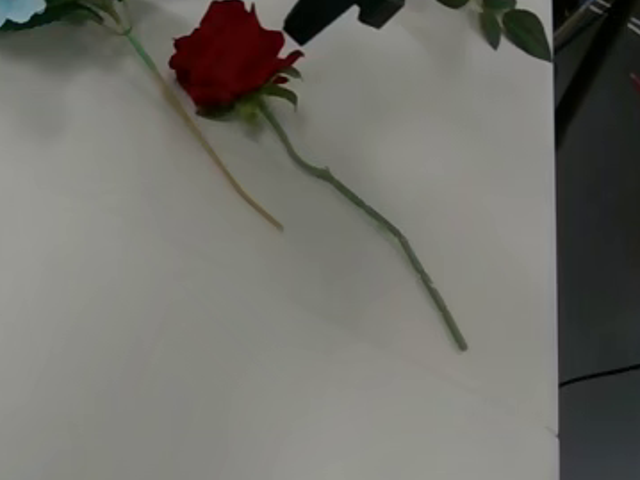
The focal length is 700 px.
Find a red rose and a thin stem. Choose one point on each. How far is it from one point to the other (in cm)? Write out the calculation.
Red rose: pixel (230, 52), depth ≈ 46.2 cm
Thin stem: pixel (268, 115), depth ≈ 52.7 cm
Gap in the image plane ≈ 3.7 cm
Depth gap = 52.7 − 46.2 = 6.5 cm
Straight-line distance = √(gap in the image plane² + depth gap²) = √(3.7² + 6.5²) = 7.5 cm
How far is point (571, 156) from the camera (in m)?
2.176
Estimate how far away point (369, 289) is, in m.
0.487
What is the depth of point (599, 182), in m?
2.167
